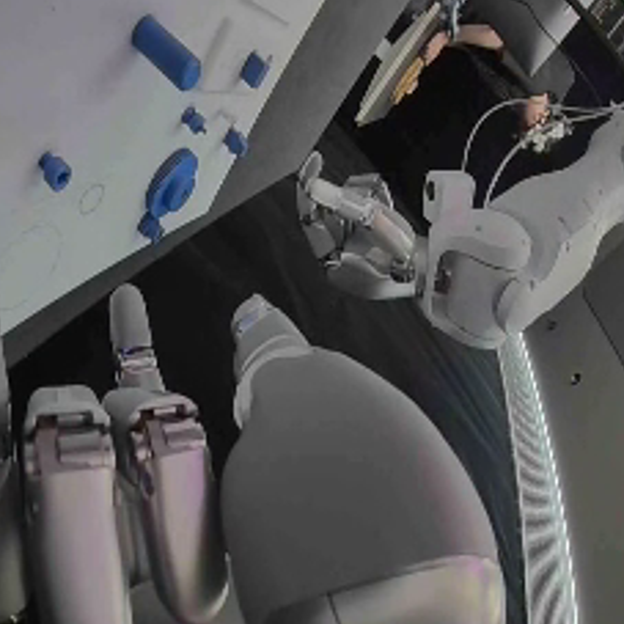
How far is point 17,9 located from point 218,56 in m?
0.178

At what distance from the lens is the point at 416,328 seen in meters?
1.832

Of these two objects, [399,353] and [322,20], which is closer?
[322,20]

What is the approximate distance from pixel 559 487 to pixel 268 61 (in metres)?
2.015

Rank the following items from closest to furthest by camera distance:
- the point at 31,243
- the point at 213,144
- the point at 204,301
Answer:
the point at 31,243
the point at 213,144
the point at 204,301

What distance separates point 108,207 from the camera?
0.255 m

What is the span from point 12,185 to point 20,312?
0.387 feet

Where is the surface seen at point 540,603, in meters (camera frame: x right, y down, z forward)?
(1.031, 0.943, 1.262)

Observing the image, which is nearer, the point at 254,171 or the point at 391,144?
the point at 254,171

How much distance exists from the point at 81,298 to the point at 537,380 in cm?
261.3

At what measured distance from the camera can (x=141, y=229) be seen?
32.3 cm

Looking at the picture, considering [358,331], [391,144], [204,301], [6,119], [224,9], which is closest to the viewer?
[6,119]

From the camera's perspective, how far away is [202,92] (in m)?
0.272

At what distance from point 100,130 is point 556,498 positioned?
2.096 meters

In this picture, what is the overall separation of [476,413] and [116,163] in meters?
2.050

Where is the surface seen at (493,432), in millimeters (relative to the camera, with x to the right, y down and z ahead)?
(1056, 524, 1983)

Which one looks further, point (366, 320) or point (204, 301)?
point (366, 320)

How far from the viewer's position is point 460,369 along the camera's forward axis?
6.643ft

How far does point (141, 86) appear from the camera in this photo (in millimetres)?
188

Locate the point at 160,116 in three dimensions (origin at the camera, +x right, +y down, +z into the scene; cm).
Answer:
(-10.6, -11.7, 24.3)

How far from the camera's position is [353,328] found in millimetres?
1385

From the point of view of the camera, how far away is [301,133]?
2.211 feet

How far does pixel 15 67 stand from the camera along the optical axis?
10.1cm
